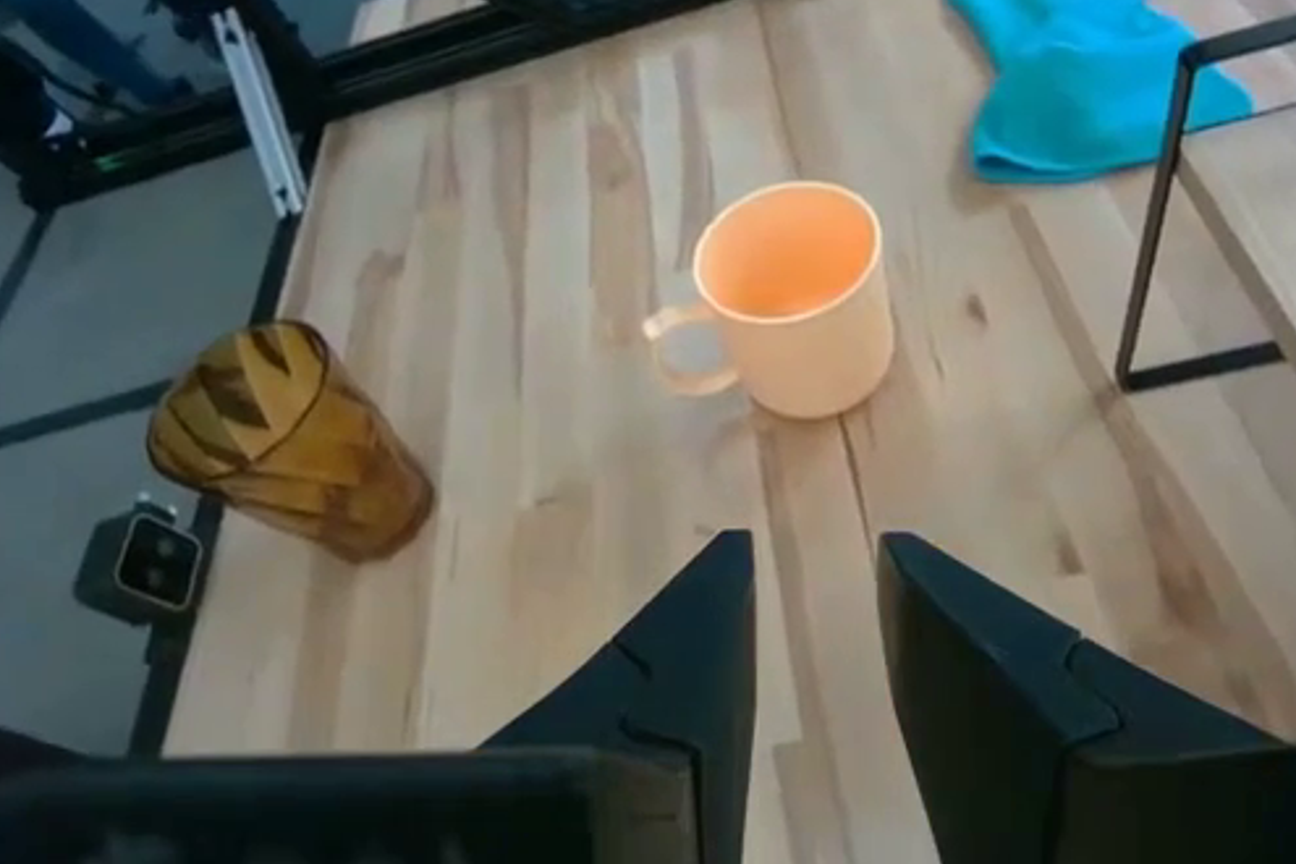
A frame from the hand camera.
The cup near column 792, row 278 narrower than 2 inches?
No.
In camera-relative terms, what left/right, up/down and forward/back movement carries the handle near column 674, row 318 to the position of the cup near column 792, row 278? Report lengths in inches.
2.2 inches to the right, 1.0 inches up, 1.7 inches forward.
